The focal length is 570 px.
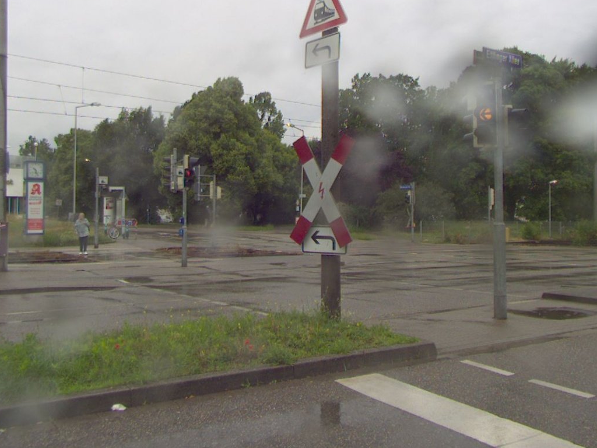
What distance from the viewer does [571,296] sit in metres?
10.2

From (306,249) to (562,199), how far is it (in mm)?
52240

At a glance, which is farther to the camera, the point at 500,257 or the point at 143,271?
the point at 143,271

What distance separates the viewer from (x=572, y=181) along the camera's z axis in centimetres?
5226

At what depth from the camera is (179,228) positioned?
17.3 m

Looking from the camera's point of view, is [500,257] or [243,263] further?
[500,257]

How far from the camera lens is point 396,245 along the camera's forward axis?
6.62 m

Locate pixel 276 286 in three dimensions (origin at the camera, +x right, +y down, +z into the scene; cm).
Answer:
(-28, 69, 670)

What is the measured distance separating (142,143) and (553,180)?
50.9 m

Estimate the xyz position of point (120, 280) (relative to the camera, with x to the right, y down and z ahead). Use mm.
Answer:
(-4162, 1284, 13120)

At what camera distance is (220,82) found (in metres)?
63.6

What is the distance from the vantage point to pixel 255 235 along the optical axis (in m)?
6.78

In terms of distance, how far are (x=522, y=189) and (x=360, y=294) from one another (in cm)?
5231

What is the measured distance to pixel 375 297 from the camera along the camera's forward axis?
6648 millimetres

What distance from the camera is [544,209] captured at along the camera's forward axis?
53.2 meters

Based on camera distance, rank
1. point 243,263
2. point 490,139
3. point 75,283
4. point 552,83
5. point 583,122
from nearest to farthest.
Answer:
point 243,263
point 490,139
point 75,283
point 552,83
point 583,122

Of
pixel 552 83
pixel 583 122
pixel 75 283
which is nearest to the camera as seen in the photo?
pixel 75 283

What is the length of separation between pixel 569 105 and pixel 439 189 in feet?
47.7

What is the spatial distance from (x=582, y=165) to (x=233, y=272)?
53.9 metres

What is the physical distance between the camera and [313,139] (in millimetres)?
6892

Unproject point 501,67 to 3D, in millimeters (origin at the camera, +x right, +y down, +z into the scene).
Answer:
(2944, -2222, 8696)

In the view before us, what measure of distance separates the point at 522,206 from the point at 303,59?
5070 centimetres

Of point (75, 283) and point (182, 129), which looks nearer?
point (75, 283)
